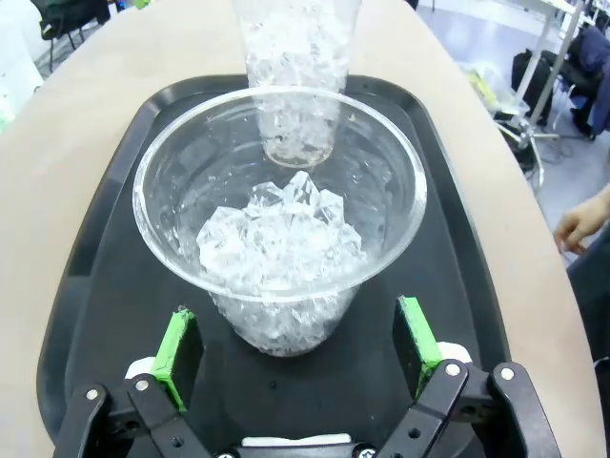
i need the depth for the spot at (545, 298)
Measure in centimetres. 19.5 cm.
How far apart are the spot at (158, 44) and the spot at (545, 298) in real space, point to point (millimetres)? 545 mm.
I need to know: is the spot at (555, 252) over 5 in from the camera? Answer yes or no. Yes.
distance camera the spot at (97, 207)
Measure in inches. 8.6 in.
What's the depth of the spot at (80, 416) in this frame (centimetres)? 6.9 cm.
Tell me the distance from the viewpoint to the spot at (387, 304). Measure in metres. 0.185 m.
